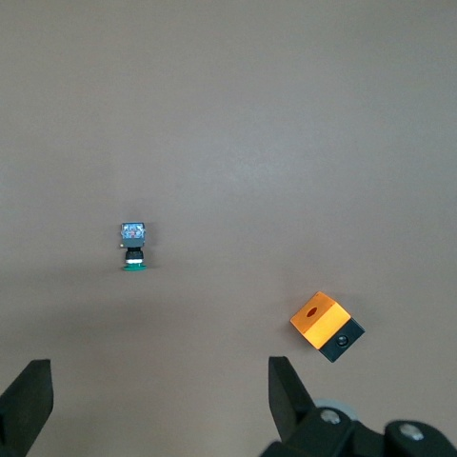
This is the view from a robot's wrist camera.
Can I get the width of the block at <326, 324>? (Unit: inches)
3.6
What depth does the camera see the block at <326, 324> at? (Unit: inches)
21.7
